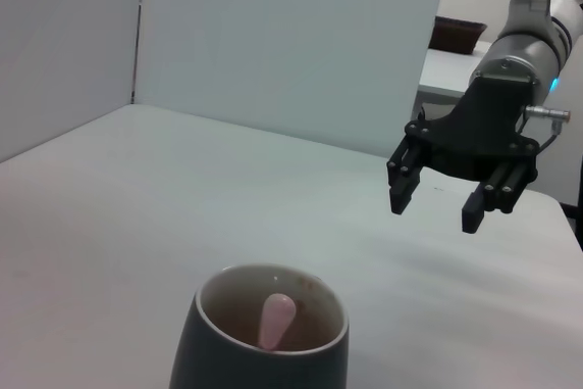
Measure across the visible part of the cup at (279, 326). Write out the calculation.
Real size ~ 8.1 cm
Edges: (184, 326), (348, 326)
Size in pixels = 348 - 184 = 164 px
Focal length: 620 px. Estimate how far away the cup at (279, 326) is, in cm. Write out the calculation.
Distance = focal length * real size / size in pixels = 620 * 8.1 / 164 = 30.6 cm
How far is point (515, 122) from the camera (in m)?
0.438
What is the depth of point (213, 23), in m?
0.850
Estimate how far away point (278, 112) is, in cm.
86.9
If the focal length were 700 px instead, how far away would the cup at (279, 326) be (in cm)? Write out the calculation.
Distance = focal length * real size / size in pixels = 700 * 8.1 / 164 = 34.6 cm
